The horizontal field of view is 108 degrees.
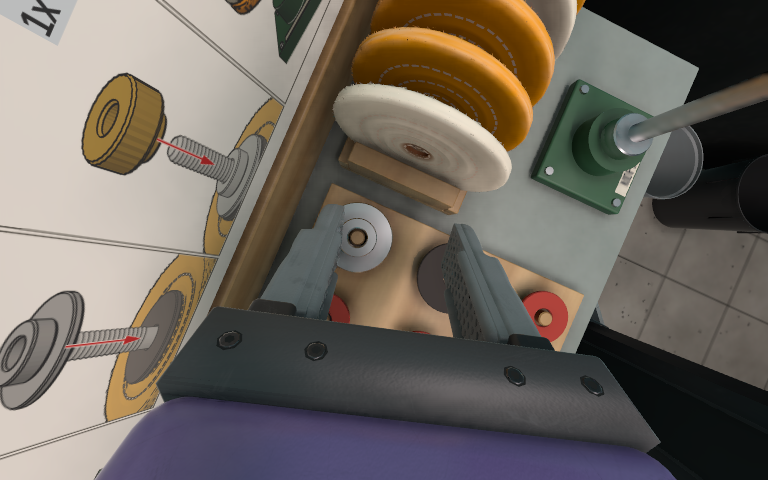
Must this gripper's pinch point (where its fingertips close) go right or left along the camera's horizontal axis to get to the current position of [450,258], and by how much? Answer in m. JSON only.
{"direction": "right", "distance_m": 0.028}

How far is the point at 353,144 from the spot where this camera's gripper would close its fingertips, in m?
0.077

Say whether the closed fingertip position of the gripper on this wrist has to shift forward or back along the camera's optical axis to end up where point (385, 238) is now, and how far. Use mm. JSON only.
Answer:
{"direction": "forward", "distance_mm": 39}

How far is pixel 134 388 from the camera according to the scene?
126mm

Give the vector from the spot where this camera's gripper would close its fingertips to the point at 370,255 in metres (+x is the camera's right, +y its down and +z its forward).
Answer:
(-0.015, 0.012, 0.038)

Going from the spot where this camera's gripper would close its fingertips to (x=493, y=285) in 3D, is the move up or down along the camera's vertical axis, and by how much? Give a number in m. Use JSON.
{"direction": "down", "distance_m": 0.019}

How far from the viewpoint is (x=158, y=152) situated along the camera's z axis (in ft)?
0.334

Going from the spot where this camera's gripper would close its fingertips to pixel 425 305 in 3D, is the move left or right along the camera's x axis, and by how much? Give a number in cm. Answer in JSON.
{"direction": "right", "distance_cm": 2.5}

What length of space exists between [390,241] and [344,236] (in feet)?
0.104

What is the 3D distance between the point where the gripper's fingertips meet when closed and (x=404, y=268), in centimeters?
5.9

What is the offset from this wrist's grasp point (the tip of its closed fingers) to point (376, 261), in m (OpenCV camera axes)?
(-0.011, 0.016, 0.039)

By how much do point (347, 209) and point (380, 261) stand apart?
1.65 inches

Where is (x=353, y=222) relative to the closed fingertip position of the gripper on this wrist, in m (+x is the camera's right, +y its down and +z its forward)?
(-0.026, -0.010, 0.031)

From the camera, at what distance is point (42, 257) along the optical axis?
0.087m

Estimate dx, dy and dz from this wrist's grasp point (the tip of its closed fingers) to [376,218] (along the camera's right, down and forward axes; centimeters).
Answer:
(-1.1, -1.3, 3.8)

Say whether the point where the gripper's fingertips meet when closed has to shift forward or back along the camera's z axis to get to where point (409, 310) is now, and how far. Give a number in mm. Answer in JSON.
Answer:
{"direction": "forward", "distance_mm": 54}

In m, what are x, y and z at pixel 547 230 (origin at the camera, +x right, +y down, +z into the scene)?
(0.129, -0.007, 0.221)

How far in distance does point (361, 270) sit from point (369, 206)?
44 mm

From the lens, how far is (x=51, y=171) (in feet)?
0.270

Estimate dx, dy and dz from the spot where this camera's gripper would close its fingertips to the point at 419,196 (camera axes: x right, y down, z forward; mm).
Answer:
(18, -28, 38)
